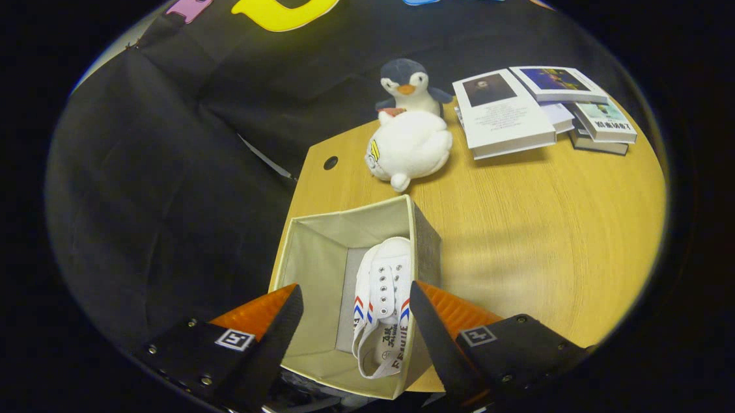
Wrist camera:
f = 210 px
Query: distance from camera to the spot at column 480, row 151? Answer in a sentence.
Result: The spot at column 480, row 151 sits about 33.2 centimeters away.
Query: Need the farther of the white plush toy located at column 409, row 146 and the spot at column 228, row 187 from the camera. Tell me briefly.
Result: The spot at column 228, row 187, I'd say.
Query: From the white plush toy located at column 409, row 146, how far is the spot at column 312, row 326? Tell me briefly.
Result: Roughly 39.7 centimeters in a straight line.
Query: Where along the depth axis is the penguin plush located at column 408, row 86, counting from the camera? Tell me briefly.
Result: About 36.2 centimeters.
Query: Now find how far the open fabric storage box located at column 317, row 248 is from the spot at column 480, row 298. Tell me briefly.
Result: About 28.4 centimeters apart.
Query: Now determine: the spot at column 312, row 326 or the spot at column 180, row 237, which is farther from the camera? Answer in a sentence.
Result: I think the spot at column 180, row 237.
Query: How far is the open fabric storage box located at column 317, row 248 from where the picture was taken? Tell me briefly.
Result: Close to 34.1 centimeters.
